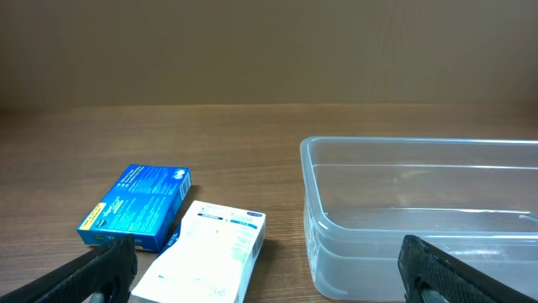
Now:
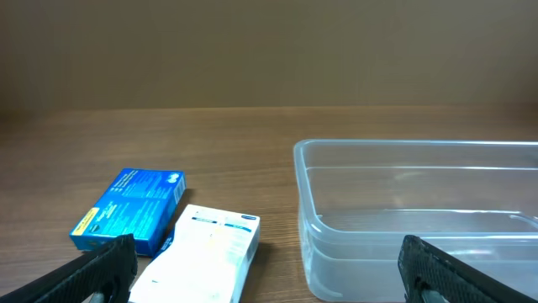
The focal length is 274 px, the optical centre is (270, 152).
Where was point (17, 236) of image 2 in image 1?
[25, 229]
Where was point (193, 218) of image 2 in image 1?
[199, 214]
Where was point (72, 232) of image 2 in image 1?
[80, 227]
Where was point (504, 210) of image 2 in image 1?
[513, 210]
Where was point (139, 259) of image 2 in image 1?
[144, 256]
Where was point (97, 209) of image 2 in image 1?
[104, 205]
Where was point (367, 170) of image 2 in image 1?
[374, 168]
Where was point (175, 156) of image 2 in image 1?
[180, 153]
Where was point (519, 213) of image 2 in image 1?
[529, 213]
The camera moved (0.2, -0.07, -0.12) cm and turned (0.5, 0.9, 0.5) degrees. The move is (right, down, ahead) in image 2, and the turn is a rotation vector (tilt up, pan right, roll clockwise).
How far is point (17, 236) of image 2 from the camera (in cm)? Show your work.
Same point in image 1: (25, 229)
Lens distortion: small
Without the rotation = (25, 229) rotated by (-0.5, -0.9, -0.5) degrees = (17, 235)
Disparity in y = 235 - 236 = -1 px, too small to triangulate
Depth by eye ~ 29.5 cm
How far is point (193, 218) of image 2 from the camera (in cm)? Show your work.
Same point in image 1: (199, 214)
Lens distortion: small
Without the rotation = (199, 214) rotated by (-0.5, -0.9, -0.5) degrees = (195, 217)
Disparity in x = 195 - 193 = 2 px, too small to triangulate
Depth by eye ~ 26.9 cm
